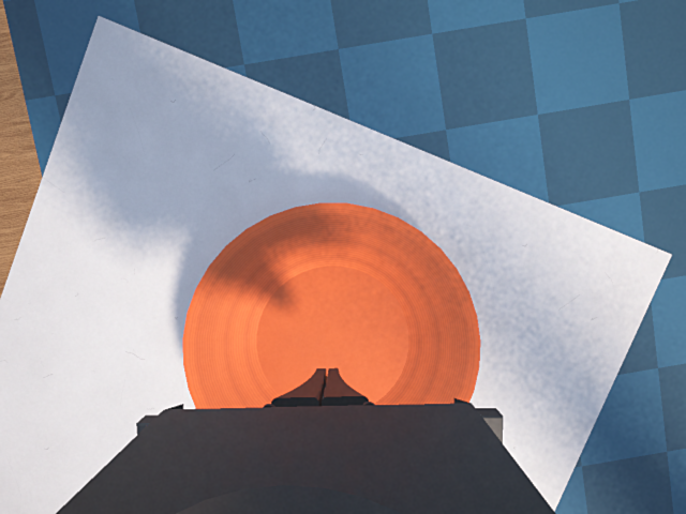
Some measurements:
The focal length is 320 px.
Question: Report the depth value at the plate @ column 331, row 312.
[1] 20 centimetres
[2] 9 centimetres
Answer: [1]

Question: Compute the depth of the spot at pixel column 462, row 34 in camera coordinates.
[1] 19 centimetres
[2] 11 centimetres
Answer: [1]

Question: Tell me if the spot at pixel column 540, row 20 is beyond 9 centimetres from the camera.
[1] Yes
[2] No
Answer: [1]

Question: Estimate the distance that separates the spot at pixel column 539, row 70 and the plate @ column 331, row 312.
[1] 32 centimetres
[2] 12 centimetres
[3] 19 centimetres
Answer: [3]

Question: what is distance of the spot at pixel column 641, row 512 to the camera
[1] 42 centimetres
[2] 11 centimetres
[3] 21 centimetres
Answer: [3]

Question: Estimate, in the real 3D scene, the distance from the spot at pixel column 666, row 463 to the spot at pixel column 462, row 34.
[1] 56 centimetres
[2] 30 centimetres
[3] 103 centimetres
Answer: [2]

